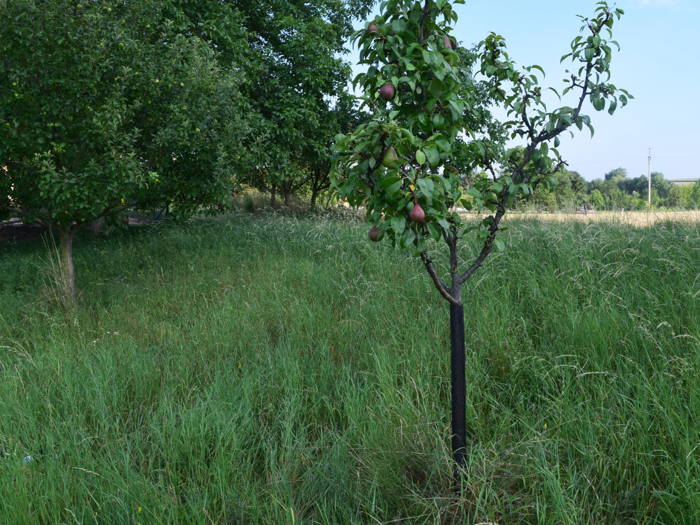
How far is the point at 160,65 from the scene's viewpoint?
6713 mm

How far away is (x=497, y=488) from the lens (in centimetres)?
215

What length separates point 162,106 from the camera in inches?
265

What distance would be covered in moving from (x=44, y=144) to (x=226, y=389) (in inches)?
200

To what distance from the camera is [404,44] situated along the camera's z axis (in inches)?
79.6

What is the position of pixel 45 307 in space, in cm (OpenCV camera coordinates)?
(-399, 59, 596)

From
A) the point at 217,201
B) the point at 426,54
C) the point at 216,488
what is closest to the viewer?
the point at 426,54

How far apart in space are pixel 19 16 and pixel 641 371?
704 centimetres

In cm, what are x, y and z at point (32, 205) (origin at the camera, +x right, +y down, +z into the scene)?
(-462, -84, 664)

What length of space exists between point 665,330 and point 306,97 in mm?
9766

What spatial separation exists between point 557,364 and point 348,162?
2068mm

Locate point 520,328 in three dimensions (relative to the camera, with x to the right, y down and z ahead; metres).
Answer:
(1.39, 0.54, 3.65)

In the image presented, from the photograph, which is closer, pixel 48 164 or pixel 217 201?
pixel 48 164

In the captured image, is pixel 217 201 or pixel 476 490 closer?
pixel 476 490

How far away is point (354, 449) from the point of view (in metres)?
2.49

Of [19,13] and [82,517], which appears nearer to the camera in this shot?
[82,517]

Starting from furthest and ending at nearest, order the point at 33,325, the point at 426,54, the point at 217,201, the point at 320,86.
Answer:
the point at 320,86, the point at 217,201, the point at 33,325, the point at 426,54

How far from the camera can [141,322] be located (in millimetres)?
4859

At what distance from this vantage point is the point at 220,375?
10.8 feet

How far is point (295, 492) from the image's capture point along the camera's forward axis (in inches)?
88.7

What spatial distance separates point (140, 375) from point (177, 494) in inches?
54.8

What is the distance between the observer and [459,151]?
240 centimetres

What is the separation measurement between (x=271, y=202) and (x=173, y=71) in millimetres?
13183
